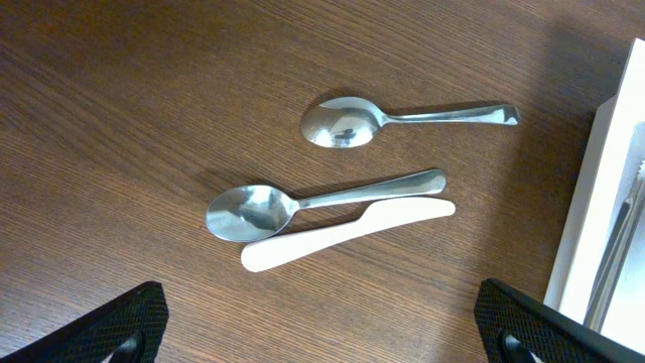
**How far off is pixel (492,114) from whoever took this picture, in metres?**
0.283

**Which is further off, pixel (574,100) or pixel (265,288)?**
pixel (574,100)

**Let me check the distance from pixel (574,100) to pixel (518,49). In metres, please.**
0.069

**What's the z-distance of pixel (327,220) from the camera, in metres?**
0.259

**Pixel (518,49) nearer to the lens than pixel (216,190)? Write 1 for yes and 0 for no.**
0

**Measure how far pixel (367,33) and pixel (265,288) are from each other. In metres, please.**
0.228

**Tell me the distance from the viewpoint to pixel (367,33). In metres, please.**
0.284

**how far is pixel (327,220) from pixel (216,190) in real life
In metres, please.**
0.089

